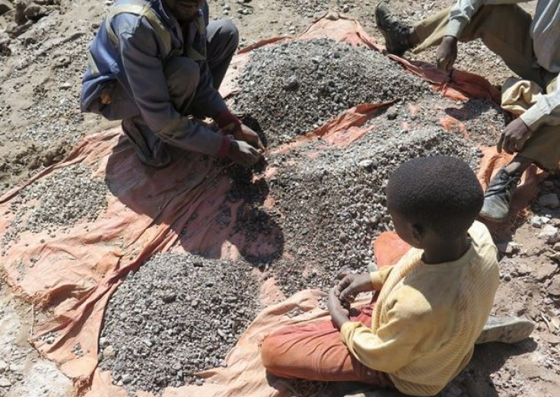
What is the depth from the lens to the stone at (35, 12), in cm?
458.2
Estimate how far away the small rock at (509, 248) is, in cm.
268.0
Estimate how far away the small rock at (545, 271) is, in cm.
255.5
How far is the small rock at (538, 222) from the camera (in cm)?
276.0
